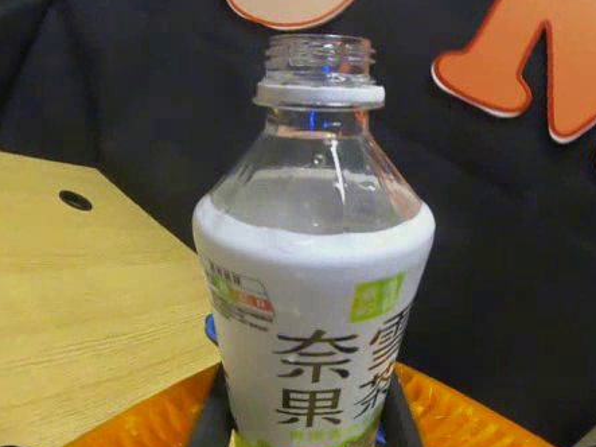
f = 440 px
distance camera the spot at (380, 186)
9.3 centimeters
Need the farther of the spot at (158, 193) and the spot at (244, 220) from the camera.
the spot at (158, 193)
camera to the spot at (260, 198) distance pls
9.0 centimeters
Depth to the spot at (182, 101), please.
59.6 centimeters
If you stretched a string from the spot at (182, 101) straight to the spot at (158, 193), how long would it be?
16.2 centimeters
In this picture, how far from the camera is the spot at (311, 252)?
8.2 centimeters
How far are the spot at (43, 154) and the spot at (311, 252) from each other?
84.8 centimeters
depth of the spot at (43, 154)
74.3 centimeters
